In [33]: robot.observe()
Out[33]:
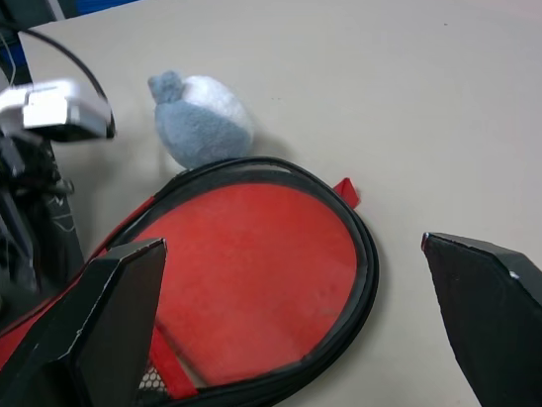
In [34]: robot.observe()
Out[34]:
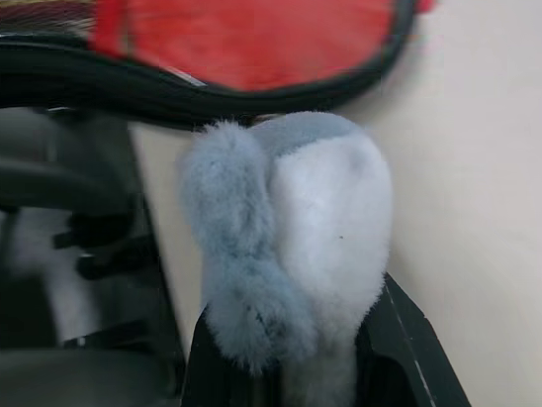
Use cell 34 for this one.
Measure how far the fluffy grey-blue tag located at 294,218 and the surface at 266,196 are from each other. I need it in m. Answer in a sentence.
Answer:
They're about 0.006 m apart.
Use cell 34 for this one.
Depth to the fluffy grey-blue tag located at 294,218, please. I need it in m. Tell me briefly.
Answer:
Depth: 0.064 m.
